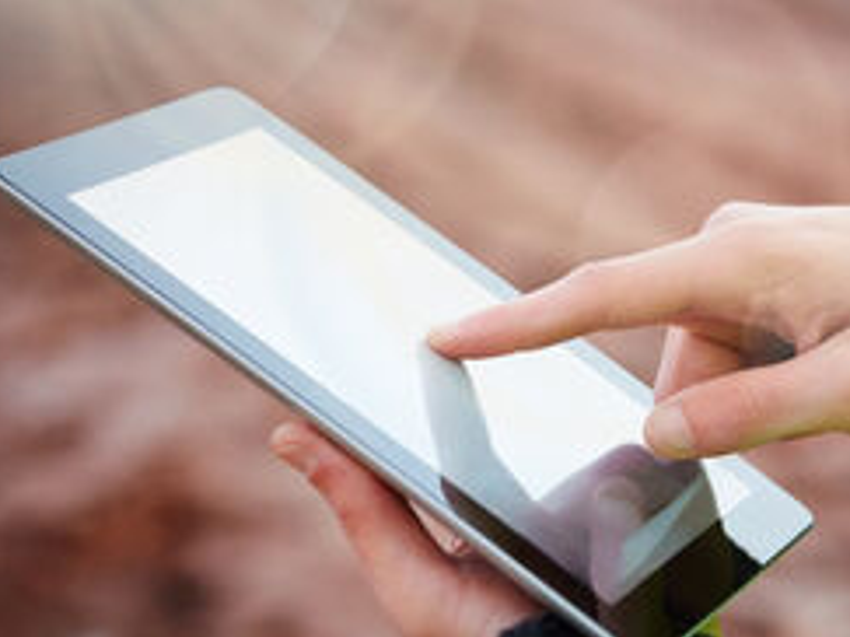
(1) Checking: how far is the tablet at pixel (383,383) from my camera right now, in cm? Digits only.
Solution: 46.2
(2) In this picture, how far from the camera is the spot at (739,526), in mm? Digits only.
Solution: 481
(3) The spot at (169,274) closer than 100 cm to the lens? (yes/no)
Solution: Yes.
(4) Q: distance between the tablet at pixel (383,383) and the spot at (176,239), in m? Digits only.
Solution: 0.069
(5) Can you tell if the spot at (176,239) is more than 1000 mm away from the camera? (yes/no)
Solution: No.
